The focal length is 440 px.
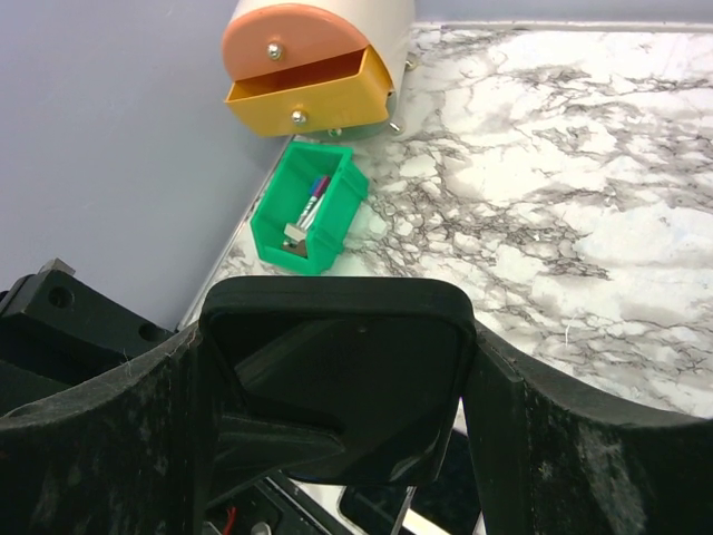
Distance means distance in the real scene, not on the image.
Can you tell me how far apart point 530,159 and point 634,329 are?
24.1 cm

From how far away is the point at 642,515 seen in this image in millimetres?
53

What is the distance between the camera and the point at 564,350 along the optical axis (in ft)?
1.50

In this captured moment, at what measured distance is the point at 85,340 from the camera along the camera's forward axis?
0.15 m

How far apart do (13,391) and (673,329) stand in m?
0.50

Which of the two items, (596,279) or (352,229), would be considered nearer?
(596,279)

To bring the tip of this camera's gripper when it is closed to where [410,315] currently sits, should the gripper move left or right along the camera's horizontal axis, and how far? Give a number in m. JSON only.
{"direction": "right", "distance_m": 0.019}

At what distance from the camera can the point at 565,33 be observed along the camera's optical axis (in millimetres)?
601

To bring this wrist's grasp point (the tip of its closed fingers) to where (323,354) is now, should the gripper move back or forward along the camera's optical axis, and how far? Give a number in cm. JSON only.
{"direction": "back", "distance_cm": 2.5}

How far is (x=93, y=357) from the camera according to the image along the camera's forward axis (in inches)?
6.06

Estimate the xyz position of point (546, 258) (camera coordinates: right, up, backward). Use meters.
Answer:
(0.215, 0.015, -0.501)

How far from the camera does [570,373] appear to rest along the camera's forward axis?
0.45 meters

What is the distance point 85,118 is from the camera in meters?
0.57

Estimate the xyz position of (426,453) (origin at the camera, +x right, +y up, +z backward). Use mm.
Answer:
(25, -69, -165)

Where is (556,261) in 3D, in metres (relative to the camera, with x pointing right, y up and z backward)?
(0.224, 0.011, -0.495)

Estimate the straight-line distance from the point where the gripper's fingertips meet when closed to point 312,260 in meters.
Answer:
0.44

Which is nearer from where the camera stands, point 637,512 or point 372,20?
point 637,512

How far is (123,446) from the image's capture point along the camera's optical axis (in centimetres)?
7.8

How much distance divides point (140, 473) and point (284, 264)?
1.831 feet

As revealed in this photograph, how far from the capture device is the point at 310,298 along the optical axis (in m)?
0.11

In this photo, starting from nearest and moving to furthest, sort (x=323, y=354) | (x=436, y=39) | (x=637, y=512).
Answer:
(x=637, y=512) → (x=323, y=354) → (x=436, y=39)

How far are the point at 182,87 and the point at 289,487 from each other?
0.59 meters

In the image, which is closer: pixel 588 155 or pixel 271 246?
pixel 588 155

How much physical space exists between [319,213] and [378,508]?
1.177 ft

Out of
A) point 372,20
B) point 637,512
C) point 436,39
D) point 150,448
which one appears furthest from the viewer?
point 436,39

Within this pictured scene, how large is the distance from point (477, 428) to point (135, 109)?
66.5 centimetres

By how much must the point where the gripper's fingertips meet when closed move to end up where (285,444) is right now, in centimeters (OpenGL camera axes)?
(-2.1, -4.3, -0.8)
